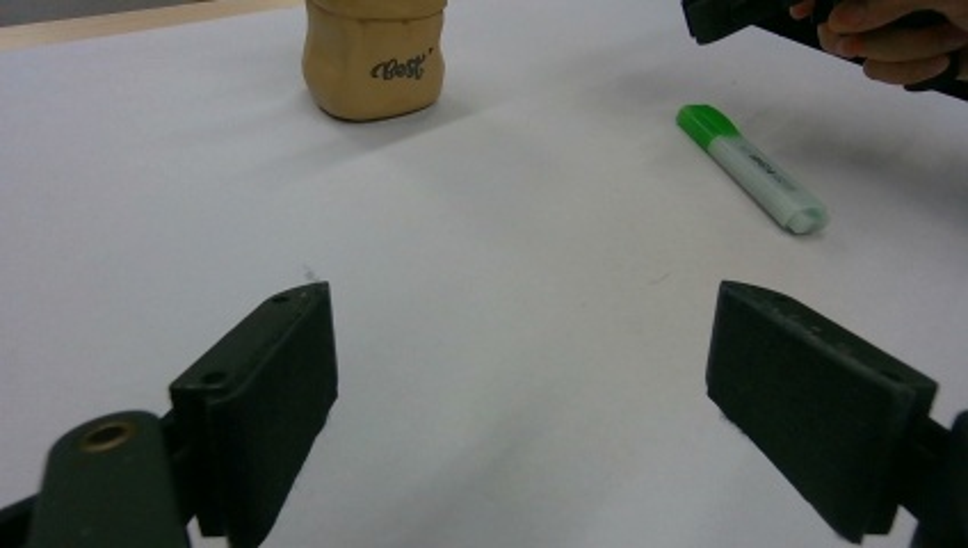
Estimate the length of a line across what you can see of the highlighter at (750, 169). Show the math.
Actual size: about 2.3 cm
Edges: (737, 184), (763, 155)
Size in the image = sqrt((763 - 737)^2 + (184 - 155)^2) = 39 px
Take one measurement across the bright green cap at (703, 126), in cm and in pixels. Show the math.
Actual size: about 2.4 cm
Edges: (692, 138), (718, 112)
Size in the image = sqrt((718 - 692)^2 + (138 - 112)^2) = 37 px
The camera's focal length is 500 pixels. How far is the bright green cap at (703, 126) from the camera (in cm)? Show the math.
Distance = focal length * actual size / size in the image = 500 * 2.4 / 37 = 32.4 cm
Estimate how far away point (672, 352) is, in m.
0.203
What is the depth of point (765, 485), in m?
0.168
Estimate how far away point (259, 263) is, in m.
0.210
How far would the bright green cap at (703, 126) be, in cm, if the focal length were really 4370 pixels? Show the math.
Distance = focal length * actual size / size in the image = 4370 * 2.4 / 37 = 283.5 cm
